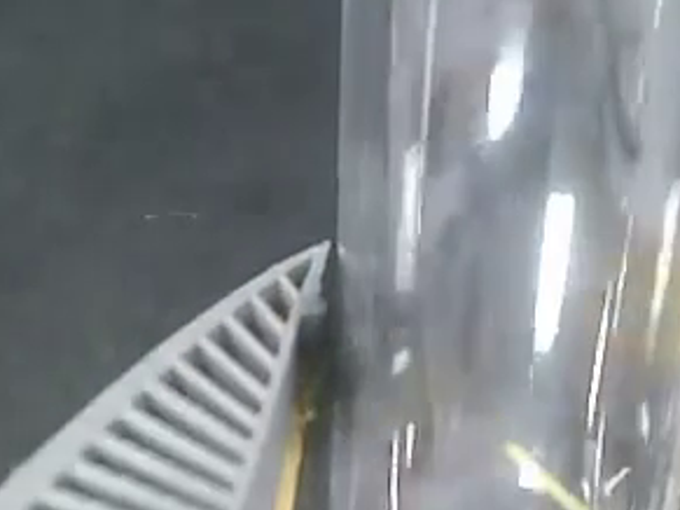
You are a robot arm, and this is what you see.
How far off is the point at (x=8, y=71) from whoever took this picture? A rough figure will do.
About 21 cm.
What's the spatial distance between the point at (x=66, y=47) and the point at (x=148, y=270)? A rough figure will do.
About 5 cm.
Please give distance of the point at (x=8, y=71) from the point at (x=300, y=162). A rough figure will do.
About 6 cm.
From where this photo was taken, how far away is the point at (x=66, y=47)? A rough figure will do.
About 21 cm.
From the camera, how far is the point at (x=129, y=342)? A rough figure will do.
About 23 cm.
